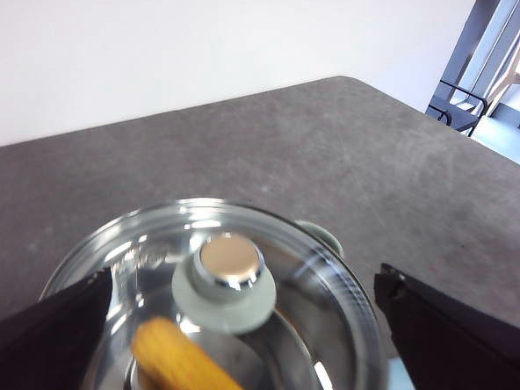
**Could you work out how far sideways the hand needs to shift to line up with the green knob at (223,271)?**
left 1.4 centimeters

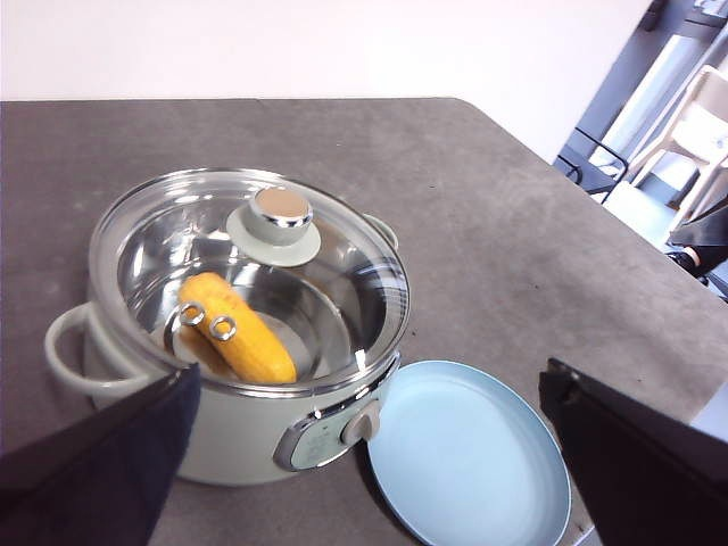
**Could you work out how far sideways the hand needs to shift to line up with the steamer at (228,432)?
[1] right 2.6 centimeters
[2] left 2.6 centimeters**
[2]

